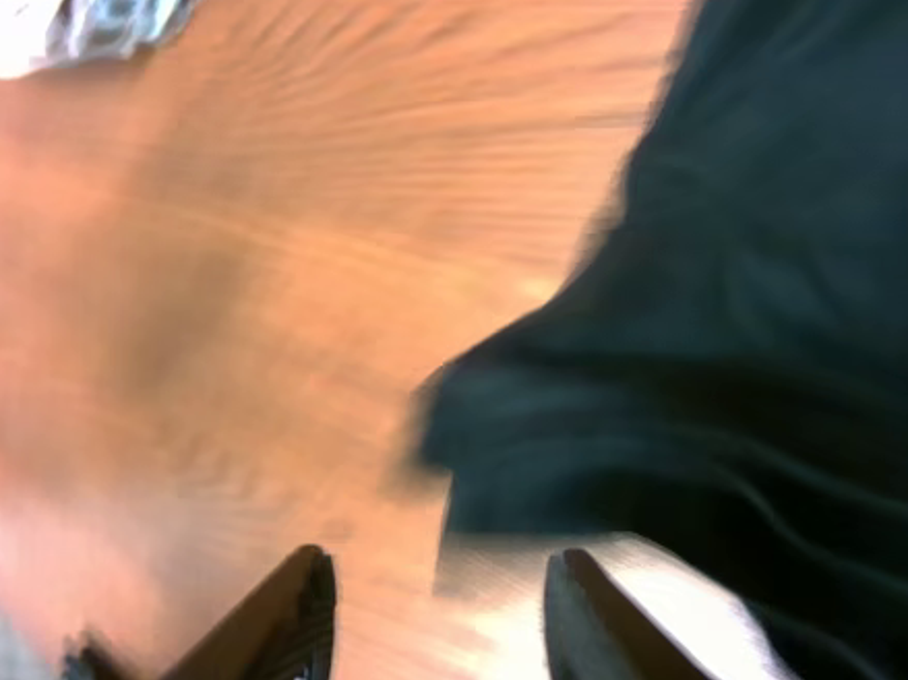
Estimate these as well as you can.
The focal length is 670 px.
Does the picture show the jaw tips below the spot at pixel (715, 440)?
yes
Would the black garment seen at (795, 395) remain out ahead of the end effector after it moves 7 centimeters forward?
yes
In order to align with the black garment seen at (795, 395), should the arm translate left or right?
right
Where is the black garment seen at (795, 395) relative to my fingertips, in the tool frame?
right by 13.6 centimeters, down by 5.5 centimeters, forward by 15.2 centimeters
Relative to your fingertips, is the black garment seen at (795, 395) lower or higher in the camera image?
higher
